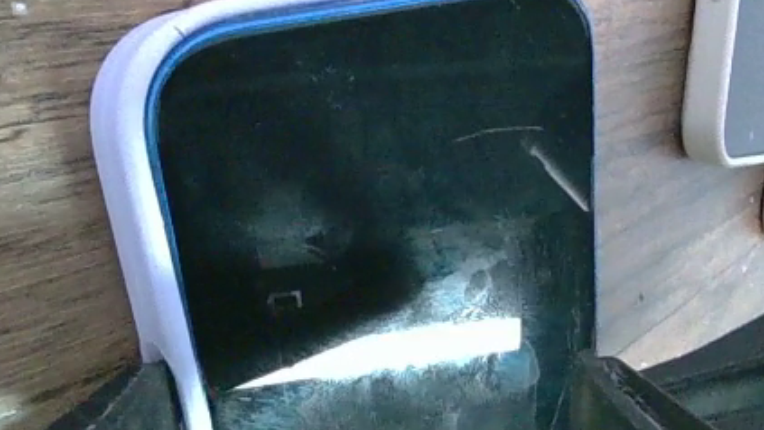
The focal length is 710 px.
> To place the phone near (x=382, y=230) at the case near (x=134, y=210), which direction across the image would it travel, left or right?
left
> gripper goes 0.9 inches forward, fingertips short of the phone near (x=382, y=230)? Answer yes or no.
no
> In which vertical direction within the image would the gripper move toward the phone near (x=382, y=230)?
up
